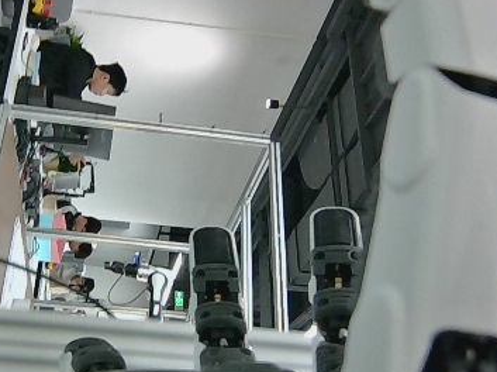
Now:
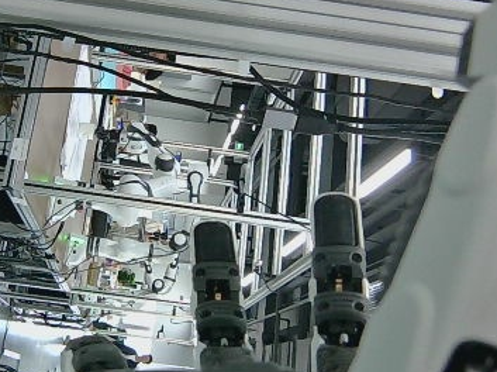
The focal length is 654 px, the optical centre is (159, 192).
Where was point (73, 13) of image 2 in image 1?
out of view
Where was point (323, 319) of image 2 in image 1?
on the gripper
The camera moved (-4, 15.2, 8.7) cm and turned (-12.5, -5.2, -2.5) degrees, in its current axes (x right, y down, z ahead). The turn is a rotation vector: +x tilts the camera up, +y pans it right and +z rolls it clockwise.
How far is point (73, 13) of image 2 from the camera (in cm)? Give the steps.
Same point in image 1: out of view, so can't triangulate
Depth ≈ 48.2 cm
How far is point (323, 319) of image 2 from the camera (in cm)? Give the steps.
Same point in image 1: it moves with the camera, so can't triangulate
Depth ≈ 22.7 cm
